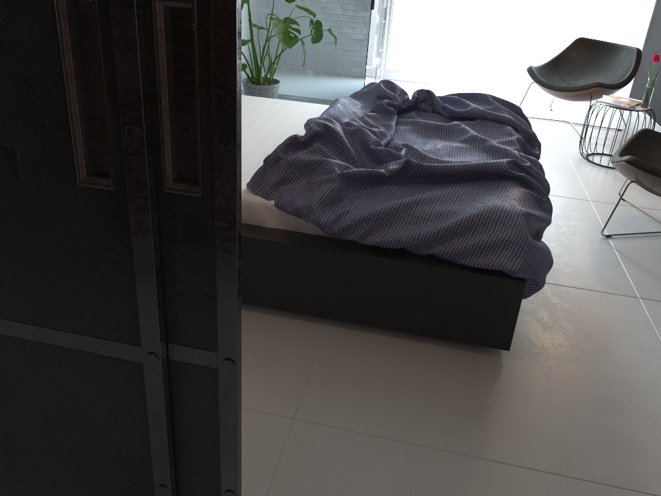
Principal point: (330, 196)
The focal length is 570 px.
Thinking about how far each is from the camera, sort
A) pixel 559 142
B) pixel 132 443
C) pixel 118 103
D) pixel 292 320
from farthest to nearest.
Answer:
1. pixel 559 142
2. pixel 292 320
3. pixel 132 443
4. pixel 118 103

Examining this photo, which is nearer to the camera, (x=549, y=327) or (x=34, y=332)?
(x=34, y=332)

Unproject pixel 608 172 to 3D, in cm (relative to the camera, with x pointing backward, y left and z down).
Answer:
(-398, -194, -17)

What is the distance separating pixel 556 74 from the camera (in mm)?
5115

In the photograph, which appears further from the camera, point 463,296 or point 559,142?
point 559,142

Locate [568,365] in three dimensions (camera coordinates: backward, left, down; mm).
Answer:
(-2086, -870, 615)

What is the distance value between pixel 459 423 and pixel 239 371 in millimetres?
1077

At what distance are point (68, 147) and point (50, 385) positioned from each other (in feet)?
1.61

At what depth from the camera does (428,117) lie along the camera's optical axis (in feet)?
9.85

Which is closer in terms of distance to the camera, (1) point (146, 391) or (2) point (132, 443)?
(1) point (146, 391)

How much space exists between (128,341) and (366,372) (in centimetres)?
118

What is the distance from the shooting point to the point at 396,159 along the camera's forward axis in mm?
2385

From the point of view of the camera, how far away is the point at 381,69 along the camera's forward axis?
6.13 meters

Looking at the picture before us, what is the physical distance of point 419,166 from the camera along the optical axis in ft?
7.30

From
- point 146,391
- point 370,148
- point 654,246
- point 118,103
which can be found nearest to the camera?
point 118,103

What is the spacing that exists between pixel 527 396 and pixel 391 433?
511mm

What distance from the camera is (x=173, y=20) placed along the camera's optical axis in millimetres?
763

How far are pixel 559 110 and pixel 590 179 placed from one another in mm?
1809

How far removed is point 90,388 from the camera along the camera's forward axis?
1031mm

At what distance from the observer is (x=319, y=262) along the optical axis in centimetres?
210

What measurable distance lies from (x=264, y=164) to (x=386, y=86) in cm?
118

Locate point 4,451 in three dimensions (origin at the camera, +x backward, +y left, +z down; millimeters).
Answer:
(-1159, 663, 517)

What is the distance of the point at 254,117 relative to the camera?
313cm
